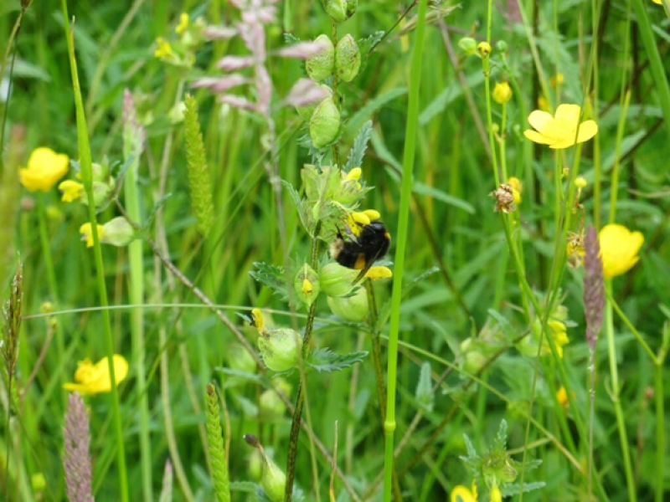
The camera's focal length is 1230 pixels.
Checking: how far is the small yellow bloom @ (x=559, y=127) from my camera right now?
15.1 in
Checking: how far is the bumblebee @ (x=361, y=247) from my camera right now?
13.1 in
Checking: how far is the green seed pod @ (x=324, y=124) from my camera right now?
13.1 in
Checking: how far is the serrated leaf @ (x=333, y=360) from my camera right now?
13.3 in
